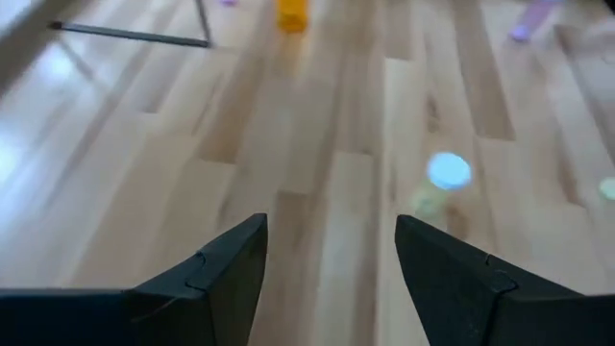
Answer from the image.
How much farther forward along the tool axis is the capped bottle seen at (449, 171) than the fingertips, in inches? Approximately 4.1 inches.
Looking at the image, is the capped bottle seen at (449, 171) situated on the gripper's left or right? Right.
